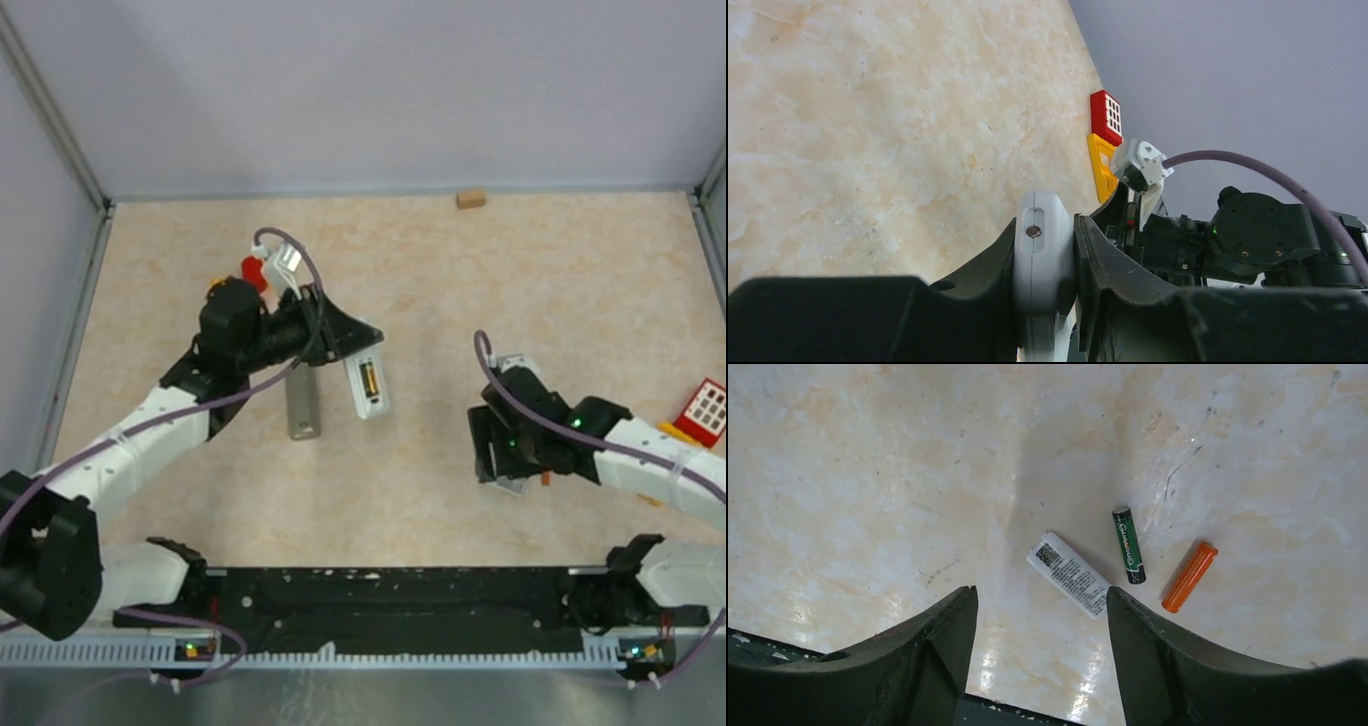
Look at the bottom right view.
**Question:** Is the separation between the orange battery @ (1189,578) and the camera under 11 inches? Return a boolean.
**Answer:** True

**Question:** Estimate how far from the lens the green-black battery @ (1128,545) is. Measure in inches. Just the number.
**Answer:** 6.8

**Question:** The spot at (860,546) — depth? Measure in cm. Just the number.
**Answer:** 20.3

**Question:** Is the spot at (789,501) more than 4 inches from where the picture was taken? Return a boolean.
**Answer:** True

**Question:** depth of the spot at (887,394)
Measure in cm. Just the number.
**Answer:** 16.6

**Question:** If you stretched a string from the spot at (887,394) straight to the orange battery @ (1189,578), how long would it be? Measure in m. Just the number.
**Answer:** 0.186

